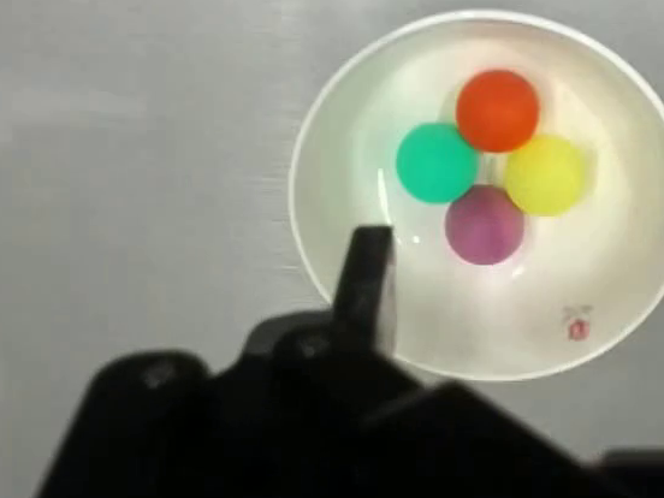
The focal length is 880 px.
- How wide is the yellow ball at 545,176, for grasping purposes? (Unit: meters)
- Best guess: 0.042 m.
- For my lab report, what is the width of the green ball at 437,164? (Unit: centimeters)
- 3.7 cm or so.
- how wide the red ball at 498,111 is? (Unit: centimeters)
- Close to 3.9 cm.
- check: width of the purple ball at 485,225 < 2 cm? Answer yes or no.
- no
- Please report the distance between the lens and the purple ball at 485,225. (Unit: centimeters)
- Its depth is about 42.5 cm.
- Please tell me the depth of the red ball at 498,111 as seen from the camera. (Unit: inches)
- Estimated at 15.9 in.
